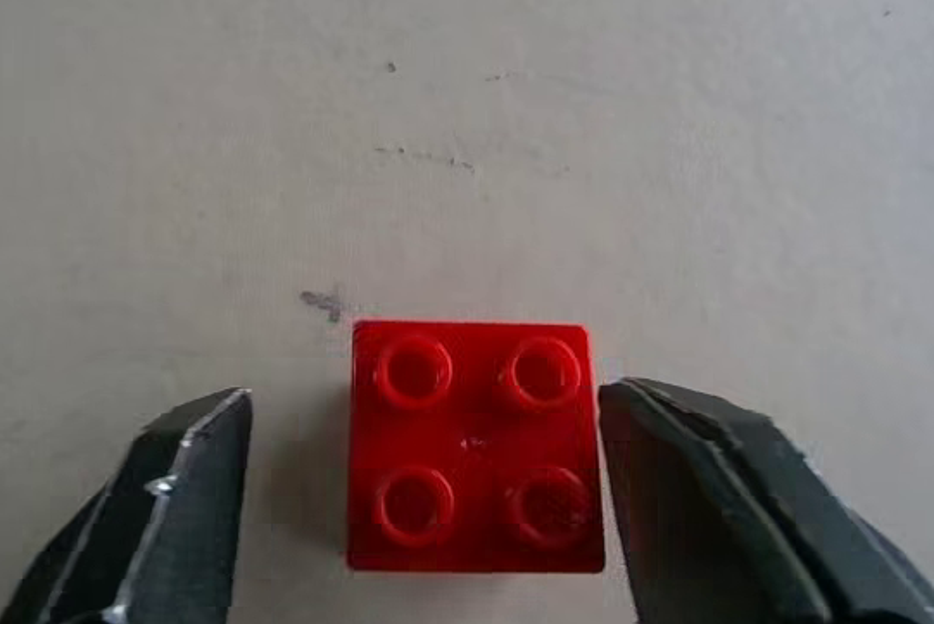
1. Can the hand, opened 60 millimetres, get around the red cube?
Yes.
